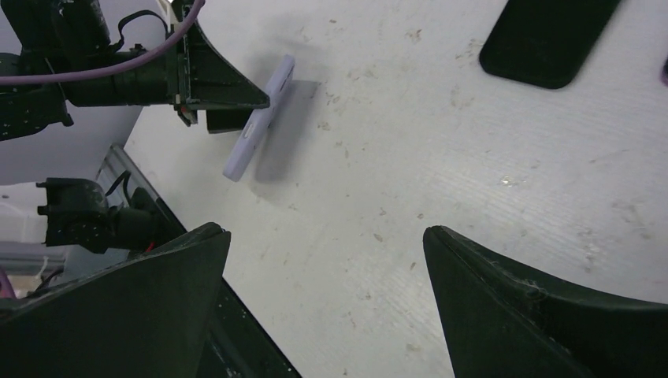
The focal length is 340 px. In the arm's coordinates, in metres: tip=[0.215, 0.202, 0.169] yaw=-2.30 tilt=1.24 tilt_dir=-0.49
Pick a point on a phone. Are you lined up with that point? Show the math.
Phone: pixel (546, 31)
Where the gripper would land if lowered vertically: (445, 258)
Offset right in the picture ≈ 0.100 m
Offset up in the picture ≈ 0.174 m
Picture right, in the arm's axes = (cos(yaw), sin(yaw)) = (cos(-2.30), sin(-2.30)) = (-0.666, -0.746)
Picture up, in the arm's axes = (-sin(yaw), cos(yaw)) = (0.746, -0.666)
Move = offset right × picture right + offset up × picture up = 0.100 × (-0.666, -0.746) + 0.174 × (0.746, -0.666) = (0.063, -0.190) m
Target = tip + move = (0.215, 0.202) + (0.063, -0.190) = (0.278, 0.012) m
Distance to move = √(0.063² + (-0.190)²) = 0.200 m
Lined up (within 0.02 m)? 0.200 ≥ 0.02, so no
